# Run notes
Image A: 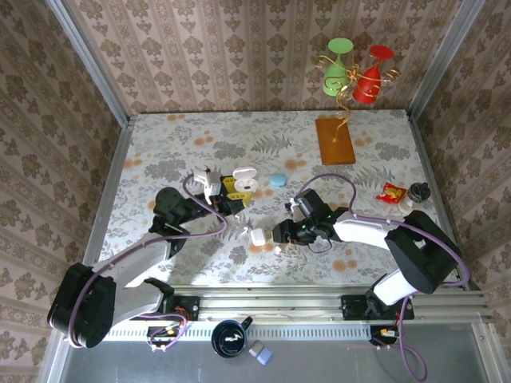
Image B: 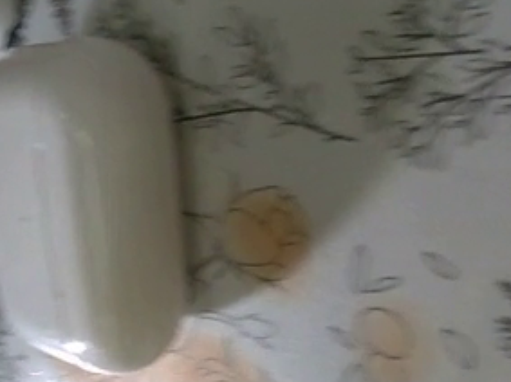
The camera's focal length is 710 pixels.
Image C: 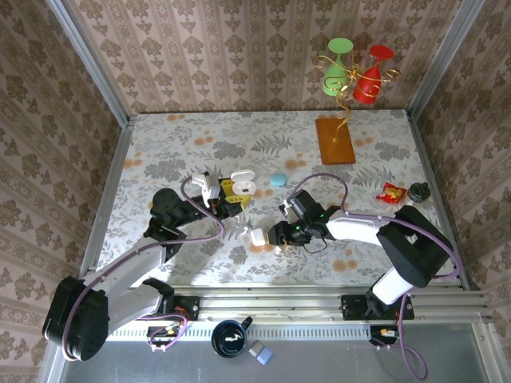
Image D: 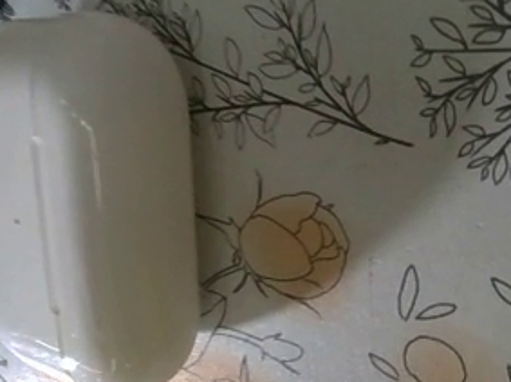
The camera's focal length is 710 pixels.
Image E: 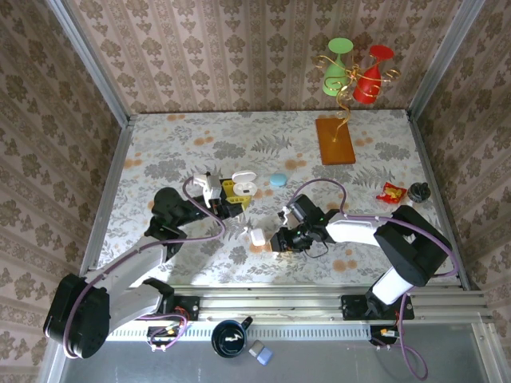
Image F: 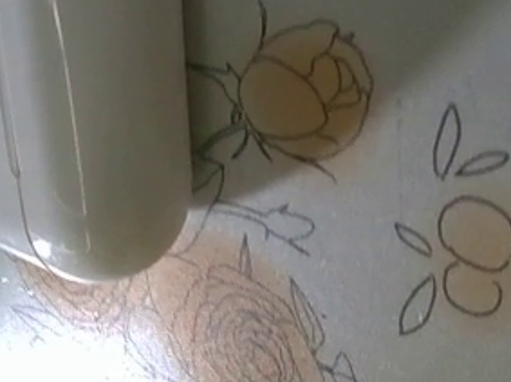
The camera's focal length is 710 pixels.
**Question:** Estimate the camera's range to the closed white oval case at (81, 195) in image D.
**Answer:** roughly 98 mm

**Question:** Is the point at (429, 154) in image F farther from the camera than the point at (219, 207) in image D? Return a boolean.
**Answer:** false

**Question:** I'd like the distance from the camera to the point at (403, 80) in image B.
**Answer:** roughly 98 mm

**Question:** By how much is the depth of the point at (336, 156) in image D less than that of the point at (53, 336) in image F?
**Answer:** 40 mm

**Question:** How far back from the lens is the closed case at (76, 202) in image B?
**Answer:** roughly 115 mm

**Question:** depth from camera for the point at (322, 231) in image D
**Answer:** roughly 100 mm

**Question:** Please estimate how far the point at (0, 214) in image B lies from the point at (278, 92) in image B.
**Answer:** roughly 57 mm

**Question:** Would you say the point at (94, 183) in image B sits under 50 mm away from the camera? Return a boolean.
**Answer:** false

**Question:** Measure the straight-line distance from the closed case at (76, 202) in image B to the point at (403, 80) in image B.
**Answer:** roughly 55 mm

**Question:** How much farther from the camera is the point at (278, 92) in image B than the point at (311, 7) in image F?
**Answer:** 30 mm

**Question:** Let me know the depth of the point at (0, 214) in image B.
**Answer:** roughly 130 mm

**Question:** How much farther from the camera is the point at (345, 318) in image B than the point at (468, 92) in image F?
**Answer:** 38 mm

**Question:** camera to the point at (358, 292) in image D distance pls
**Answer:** roughly 98 mm

